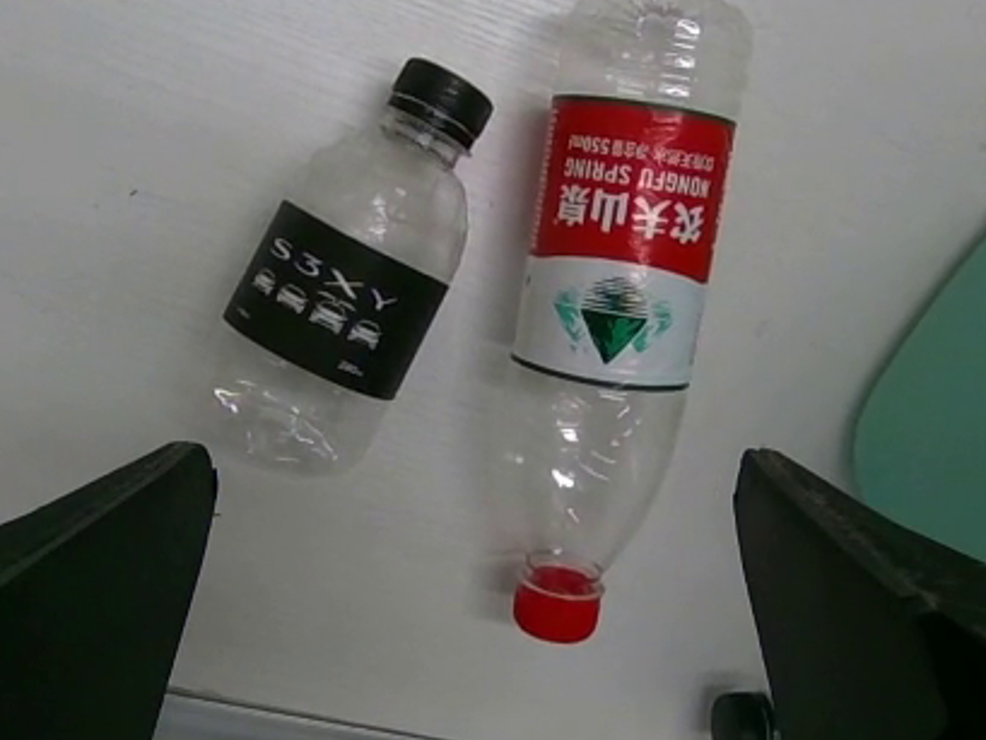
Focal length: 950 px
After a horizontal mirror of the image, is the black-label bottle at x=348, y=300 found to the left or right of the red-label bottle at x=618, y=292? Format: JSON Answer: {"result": "right"}
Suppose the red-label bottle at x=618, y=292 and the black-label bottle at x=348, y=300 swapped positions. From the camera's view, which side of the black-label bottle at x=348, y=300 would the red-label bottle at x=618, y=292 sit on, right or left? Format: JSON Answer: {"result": "left"}
